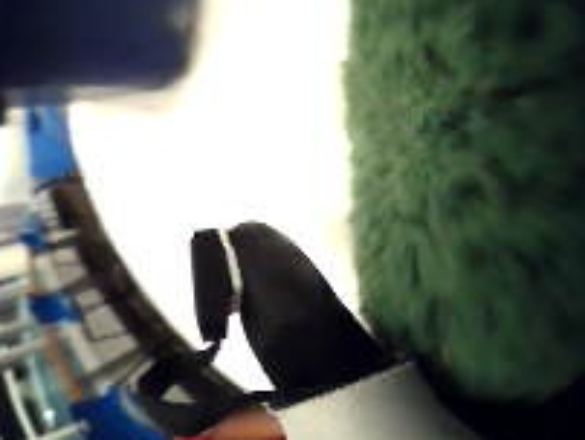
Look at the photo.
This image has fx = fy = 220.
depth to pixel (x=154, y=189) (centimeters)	12.9
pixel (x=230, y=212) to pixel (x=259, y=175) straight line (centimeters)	2.8
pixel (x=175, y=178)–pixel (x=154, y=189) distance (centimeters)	2.6
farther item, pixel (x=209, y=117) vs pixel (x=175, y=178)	pixel (x=175, y=178)
